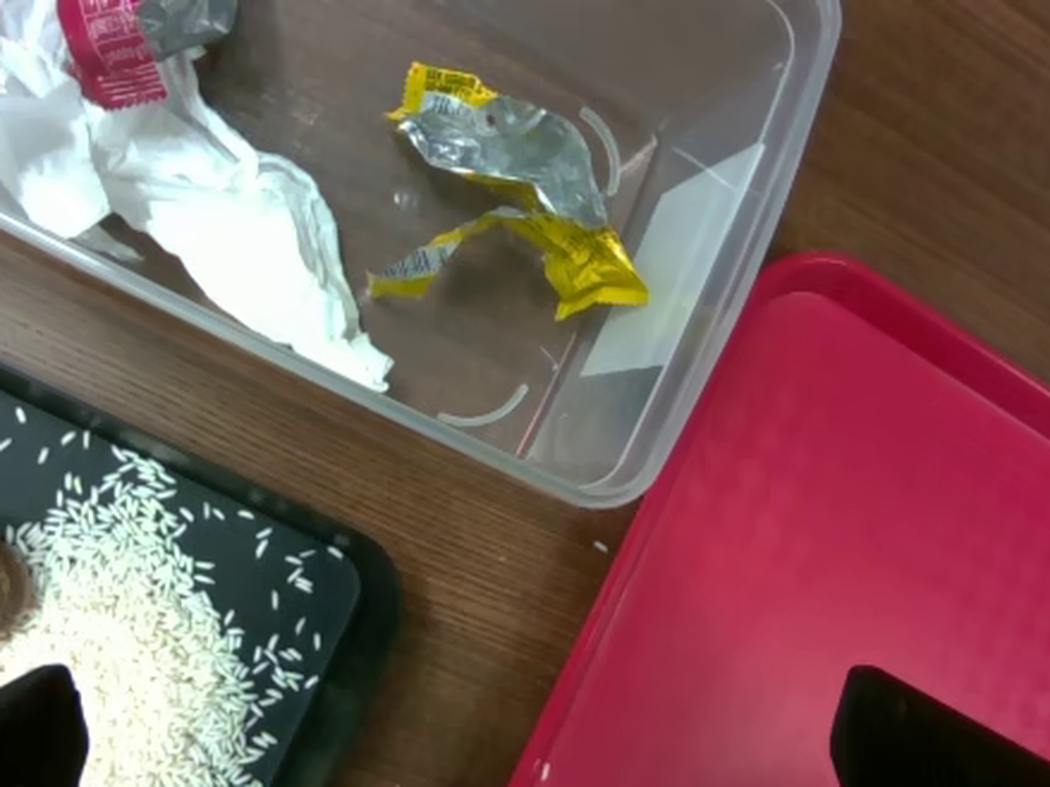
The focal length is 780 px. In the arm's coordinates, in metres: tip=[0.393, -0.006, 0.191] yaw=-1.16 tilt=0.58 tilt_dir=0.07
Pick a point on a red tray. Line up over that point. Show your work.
Red tray: at (902, 522)
Going straight down, the gripper lands at: (344, 568)
Offset right in the image: about 0.247 m
Offset up in the image: about 0.018 m
Image right, in the arm's axes = (cos(yaw), sin(yaw)) = (cos(-1.16), sin(-1.16)) = (0.399, -0.917)
Image up, in the arm's axes = (-sin(yaw), cos(yaw)) = (0.917, 0.399)
Move = offset right * image right + offset up * image up = 0.247 * (0.399, -0.917) + 0.018 * (0.917, 0.399) = (0.115, -0.219) m
New position = tip + move = (0.393, -0.006) + (0.115, -0.219) = (0.508, -0.225) m
Distance to move = sqrt(0.115^2 + (-0.219)^2) = 0.247 m
Lined up before the move (within 0.02 m)? 0.247 >= 0.02, so no
